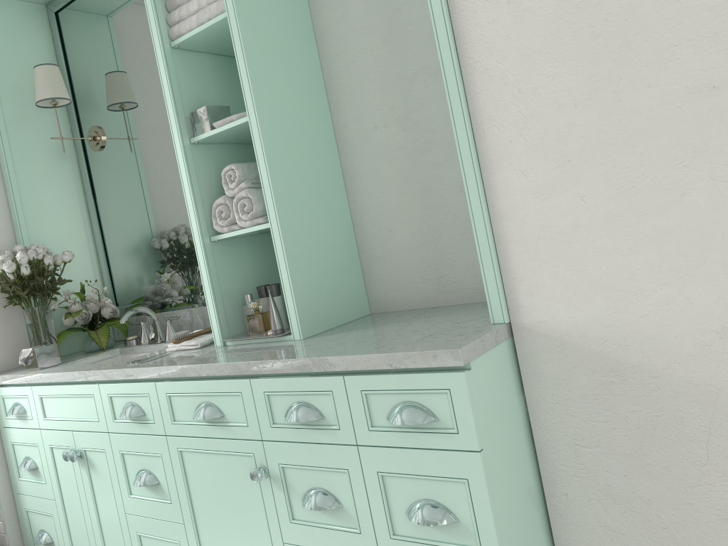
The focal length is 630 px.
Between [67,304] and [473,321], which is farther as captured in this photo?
[67,304]

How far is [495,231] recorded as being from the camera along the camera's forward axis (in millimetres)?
1844

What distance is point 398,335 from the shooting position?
2008 millimetres

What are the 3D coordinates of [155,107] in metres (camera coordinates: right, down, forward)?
(-1.10, -0.73, 3.33)

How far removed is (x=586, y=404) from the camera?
1752 mm

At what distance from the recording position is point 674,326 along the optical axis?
1.59 metres

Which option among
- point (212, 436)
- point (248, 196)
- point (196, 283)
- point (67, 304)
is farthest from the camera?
point (67, 304)

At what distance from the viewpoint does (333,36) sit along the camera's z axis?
2.60 meters

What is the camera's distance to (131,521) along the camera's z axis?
265cm

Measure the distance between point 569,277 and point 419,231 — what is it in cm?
84

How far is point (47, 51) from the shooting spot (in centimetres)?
375

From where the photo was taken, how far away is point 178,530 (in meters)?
2.46

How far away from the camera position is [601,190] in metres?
1.65

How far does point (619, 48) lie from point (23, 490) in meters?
3.38

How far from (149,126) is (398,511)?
2449 mm

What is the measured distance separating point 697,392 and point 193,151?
2.01 m

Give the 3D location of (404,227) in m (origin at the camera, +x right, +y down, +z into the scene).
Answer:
(0.16, -0.07, 2.52)

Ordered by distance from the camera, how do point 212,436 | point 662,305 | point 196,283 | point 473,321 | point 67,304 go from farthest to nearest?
point 67,304 → point 196,283 → point 212,436 → point 473,321 → point 662,305

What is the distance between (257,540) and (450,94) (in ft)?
5.37

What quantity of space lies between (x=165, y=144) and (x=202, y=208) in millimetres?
892

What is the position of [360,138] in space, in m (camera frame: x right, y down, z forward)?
(-0.02, -0.45, 2.59)

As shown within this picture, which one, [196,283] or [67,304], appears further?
[67,304]

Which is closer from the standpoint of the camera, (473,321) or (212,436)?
(473,321)
